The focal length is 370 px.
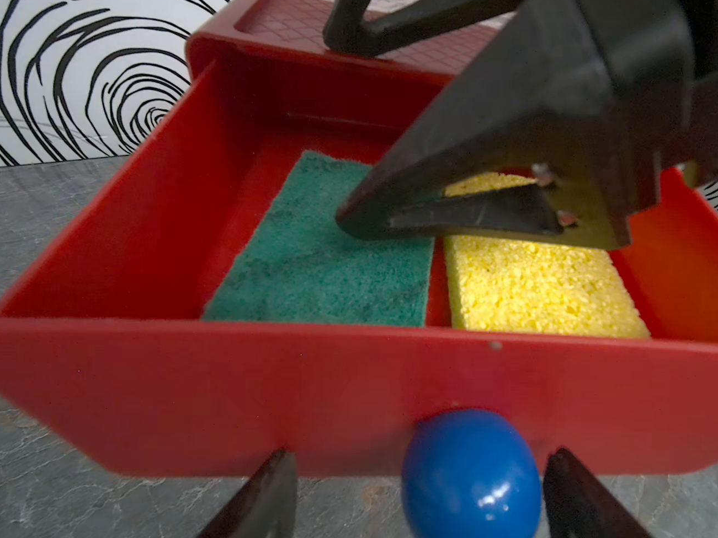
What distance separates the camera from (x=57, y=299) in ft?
0.294

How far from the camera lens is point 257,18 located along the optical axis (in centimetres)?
15.8

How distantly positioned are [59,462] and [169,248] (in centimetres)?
21.4

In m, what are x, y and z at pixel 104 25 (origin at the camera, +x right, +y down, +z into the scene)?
(-0.269, -0.248, 0.442)

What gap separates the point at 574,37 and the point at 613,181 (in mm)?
27

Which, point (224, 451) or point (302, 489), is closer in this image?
point (224, 451)

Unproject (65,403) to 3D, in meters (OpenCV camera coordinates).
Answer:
(-0.059, 0.026, 0.088)

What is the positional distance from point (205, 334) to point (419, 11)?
0.129 m

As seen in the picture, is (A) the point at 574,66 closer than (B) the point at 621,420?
Yes

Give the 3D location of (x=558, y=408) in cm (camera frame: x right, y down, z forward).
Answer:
(4.9, 3.2, 8.5)

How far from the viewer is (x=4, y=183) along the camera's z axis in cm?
43.8

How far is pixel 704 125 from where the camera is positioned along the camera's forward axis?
5.9 centimetres

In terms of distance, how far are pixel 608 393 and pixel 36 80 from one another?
1.929 feet

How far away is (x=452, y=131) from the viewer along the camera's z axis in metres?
0.067

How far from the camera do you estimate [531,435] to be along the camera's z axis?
95mm

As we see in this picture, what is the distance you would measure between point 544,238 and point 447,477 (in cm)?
6.0

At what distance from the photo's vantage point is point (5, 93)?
1.484 feet

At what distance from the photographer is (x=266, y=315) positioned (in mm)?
124

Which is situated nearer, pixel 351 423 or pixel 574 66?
pixel 574 66

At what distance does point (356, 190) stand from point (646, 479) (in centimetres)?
30.7

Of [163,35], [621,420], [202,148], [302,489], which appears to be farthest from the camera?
[163,35]

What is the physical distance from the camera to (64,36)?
438 millimetres

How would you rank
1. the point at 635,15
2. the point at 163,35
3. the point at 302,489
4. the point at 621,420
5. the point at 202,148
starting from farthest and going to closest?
the point at 163,35 → the point at 302,489 → the point at 202,148 → the point at 621,420 → the point at 635,15
